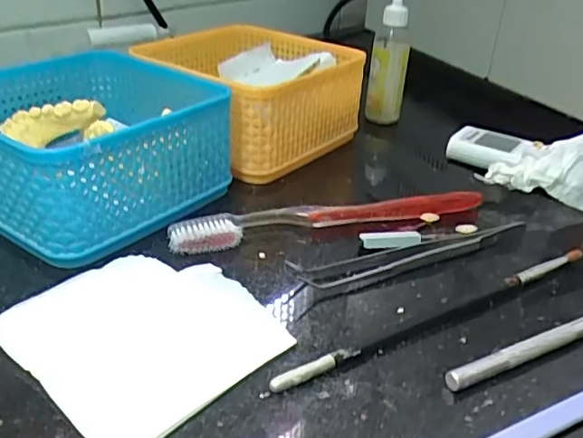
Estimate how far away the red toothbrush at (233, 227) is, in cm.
32.8
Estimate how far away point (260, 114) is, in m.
0.39
